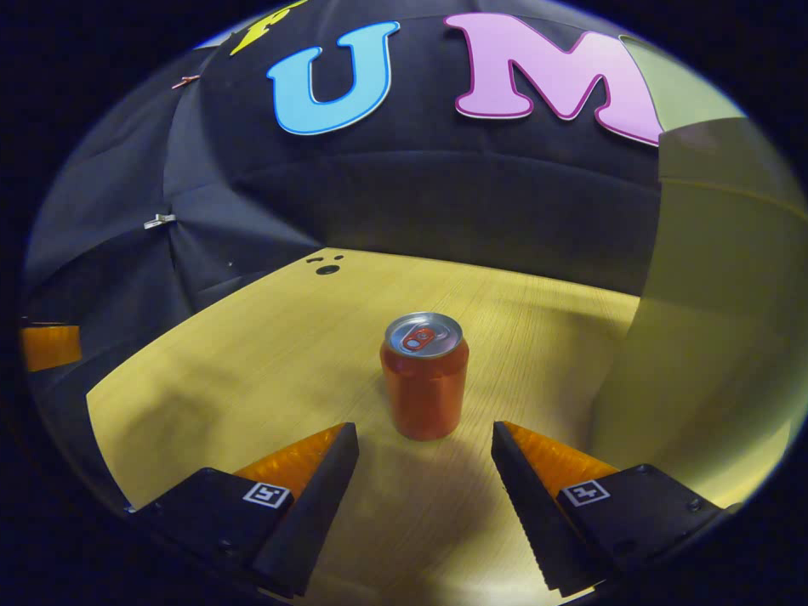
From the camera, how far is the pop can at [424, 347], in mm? About 175 millimeters
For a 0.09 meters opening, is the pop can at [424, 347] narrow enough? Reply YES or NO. YES
